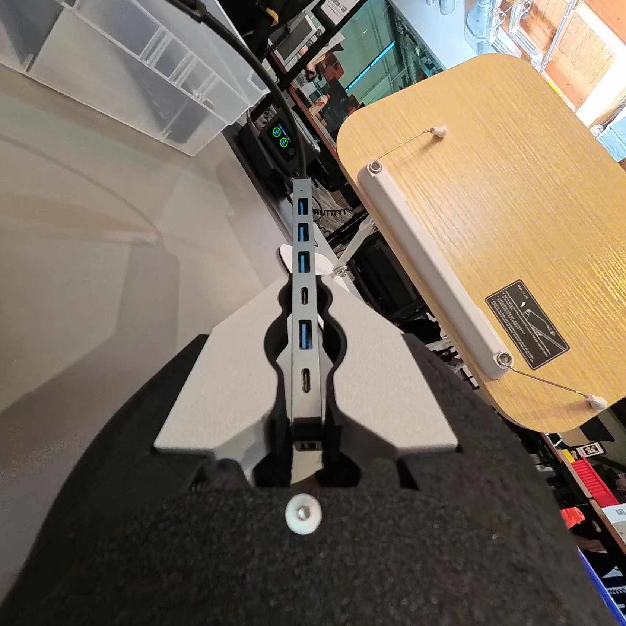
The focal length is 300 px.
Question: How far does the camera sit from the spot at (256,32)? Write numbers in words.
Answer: Nine hundred eighty-four millimetres.

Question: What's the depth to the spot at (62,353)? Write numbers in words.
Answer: One hundred seventeen millimetres.

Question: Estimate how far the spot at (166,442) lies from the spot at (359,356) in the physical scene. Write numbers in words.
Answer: Fifty-two millimetres.

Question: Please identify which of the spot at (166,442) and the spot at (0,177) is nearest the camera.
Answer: The spot at (166,442).

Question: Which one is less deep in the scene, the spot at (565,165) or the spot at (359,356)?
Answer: The spot at (359,356).

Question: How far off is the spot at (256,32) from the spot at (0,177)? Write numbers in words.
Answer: One thousand two hundred twenty-four millimetres.

